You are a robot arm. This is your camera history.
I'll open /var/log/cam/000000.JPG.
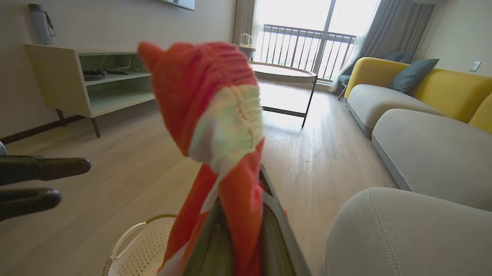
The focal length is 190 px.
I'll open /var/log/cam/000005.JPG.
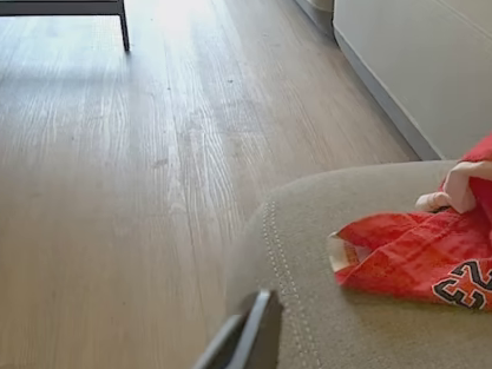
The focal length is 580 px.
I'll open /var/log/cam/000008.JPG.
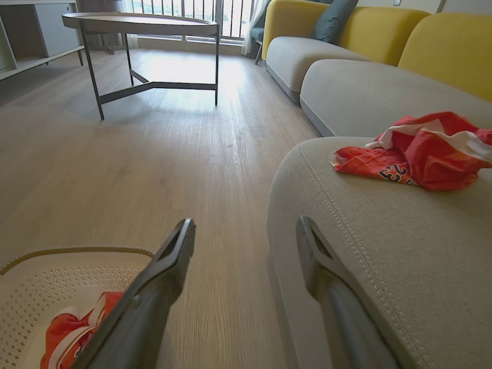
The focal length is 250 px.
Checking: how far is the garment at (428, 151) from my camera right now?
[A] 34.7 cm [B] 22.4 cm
[A]
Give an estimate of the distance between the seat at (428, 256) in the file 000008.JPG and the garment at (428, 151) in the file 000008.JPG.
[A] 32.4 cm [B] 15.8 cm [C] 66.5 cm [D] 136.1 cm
[B]
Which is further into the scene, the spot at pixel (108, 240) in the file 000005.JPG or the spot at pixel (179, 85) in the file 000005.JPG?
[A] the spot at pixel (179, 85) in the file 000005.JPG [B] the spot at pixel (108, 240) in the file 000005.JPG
[A]
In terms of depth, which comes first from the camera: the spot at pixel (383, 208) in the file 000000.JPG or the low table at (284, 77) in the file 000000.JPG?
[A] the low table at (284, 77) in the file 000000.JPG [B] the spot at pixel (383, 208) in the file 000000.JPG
[B]
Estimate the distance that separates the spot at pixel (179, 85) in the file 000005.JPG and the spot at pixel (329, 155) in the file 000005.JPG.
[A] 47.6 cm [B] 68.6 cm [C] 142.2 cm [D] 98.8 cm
[A]
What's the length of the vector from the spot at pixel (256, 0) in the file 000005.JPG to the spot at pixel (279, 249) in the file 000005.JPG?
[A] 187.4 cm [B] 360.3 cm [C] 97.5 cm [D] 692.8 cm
[A]
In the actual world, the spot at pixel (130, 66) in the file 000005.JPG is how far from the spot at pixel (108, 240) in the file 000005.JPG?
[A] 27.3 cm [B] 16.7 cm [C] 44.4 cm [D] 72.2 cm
[D]
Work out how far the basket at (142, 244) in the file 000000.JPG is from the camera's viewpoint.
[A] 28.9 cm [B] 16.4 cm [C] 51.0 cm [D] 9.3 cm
[C]
